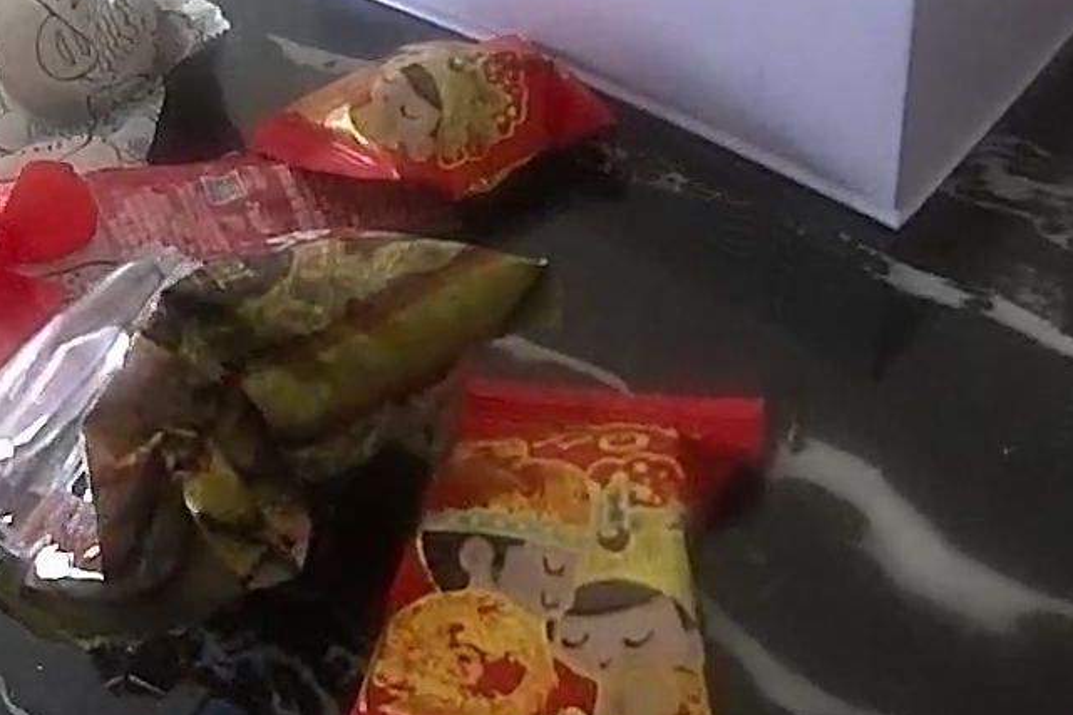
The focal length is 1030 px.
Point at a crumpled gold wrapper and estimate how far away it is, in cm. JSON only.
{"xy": [307, 392], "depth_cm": 13.7}
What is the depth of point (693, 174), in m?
0.23
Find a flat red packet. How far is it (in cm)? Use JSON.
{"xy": [549, 610], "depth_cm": 14.7}
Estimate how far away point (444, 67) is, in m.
0.21
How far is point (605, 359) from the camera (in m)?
0.20
